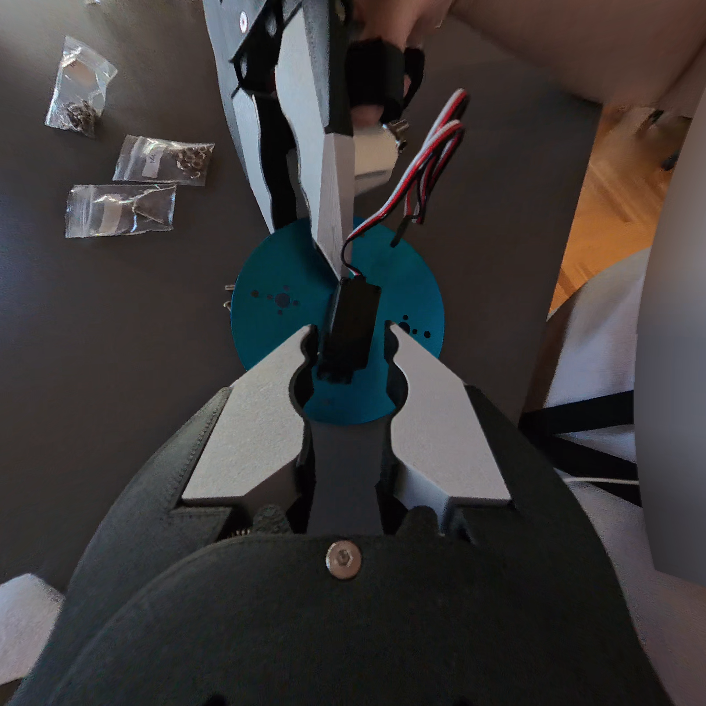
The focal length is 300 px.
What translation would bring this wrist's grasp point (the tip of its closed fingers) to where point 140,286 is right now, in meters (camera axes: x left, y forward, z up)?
(0.129, 0.028, 0.026)

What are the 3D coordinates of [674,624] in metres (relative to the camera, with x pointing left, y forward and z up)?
(-0.119, 0.110, -0.101)

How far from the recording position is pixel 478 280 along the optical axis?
0.641 ft

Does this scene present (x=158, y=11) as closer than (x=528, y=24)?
No

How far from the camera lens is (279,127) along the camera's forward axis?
0.155 m

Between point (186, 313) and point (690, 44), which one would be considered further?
point (690, 44)

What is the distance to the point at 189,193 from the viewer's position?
0.203 m

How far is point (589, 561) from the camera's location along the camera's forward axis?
0.053 metres

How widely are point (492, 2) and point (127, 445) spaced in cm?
34.4

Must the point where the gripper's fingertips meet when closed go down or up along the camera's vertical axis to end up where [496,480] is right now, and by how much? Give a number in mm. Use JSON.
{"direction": "down", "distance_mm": 43}

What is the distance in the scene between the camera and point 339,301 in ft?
0.463

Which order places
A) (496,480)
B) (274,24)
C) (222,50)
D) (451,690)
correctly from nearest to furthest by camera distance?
(451,690)
(496,480)
(274,24)
(222,50)

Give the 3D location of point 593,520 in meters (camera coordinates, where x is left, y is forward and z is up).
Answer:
(-0.111, 0.137, -0.077)

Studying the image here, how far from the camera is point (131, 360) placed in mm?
167

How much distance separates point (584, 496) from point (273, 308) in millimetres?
180

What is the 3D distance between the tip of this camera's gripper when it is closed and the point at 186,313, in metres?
0.102

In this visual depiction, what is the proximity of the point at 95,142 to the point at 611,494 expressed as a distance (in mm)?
380

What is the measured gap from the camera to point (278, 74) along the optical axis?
5.05 inches

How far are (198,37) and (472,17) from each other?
0.729 feet

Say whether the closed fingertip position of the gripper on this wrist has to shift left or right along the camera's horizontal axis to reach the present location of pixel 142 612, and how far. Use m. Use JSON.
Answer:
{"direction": "left", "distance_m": 0.031}

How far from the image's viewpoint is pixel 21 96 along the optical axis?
222 millimetres

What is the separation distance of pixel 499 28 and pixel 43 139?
32.9cm

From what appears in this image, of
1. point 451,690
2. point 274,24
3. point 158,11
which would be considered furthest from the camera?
point 158,11

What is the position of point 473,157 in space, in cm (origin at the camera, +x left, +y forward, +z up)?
(-9.3, 22.8, 15.0)

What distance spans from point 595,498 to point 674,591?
0.036 metres

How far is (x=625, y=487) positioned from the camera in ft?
0.432
